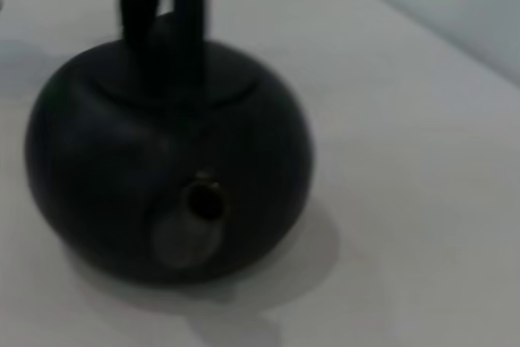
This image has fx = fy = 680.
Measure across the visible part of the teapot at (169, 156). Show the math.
Real span ≈ 12.0 cm
Edge pixels: (92, 49), (247, 266)
Span in pixels = √((247 - 92)² + (266 - 49)²) = 267 px
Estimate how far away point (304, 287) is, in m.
0.325
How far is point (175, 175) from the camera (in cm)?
26.4
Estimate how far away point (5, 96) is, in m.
0.468
